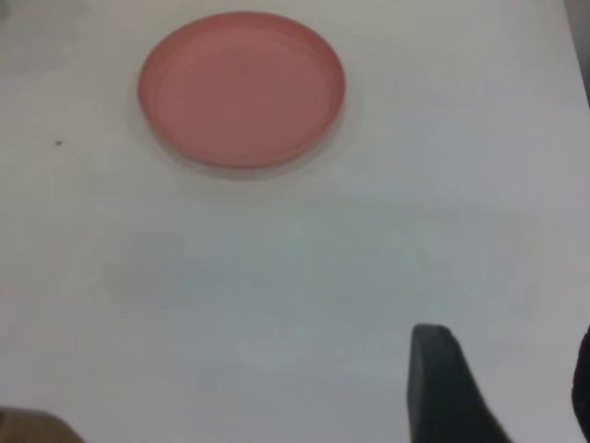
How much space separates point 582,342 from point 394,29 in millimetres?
381

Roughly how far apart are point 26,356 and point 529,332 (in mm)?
391

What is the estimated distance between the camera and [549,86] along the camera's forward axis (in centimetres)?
58.9

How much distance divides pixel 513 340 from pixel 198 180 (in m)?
0.30

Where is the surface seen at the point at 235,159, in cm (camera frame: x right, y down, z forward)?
(-5.2, -6.4, 53.1)

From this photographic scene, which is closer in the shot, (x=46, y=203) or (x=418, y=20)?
(x=46, y=203)

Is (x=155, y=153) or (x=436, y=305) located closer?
(x=436, y=305)

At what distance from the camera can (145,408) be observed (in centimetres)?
41.3

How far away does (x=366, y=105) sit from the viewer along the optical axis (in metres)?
0.57

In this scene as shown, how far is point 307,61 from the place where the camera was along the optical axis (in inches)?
23.60

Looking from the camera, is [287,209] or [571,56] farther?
[571,56]

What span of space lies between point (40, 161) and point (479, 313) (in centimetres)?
41.6

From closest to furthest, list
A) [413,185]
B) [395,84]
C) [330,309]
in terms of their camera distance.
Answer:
[330,309] < [413,185] < [395,84]

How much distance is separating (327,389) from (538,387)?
0.520 feet

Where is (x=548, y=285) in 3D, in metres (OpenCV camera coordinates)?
(0.215, 0.049, 0.470)

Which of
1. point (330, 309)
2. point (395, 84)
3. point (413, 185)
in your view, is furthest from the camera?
point (395, 84)

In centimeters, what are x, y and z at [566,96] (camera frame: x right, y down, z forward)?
(28.4, -13.3, 58.2)

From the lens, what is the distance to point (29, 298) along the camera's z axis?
457 millimetres

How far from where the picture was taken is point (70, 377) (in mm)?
424

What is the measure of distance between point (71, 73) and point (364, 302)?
15.23 inches

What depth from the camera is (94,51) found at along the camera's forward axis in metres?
0.61

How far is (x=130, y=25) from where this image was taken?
0.63m

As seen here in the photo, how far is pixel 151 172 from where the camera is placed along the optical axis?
20.68 inches
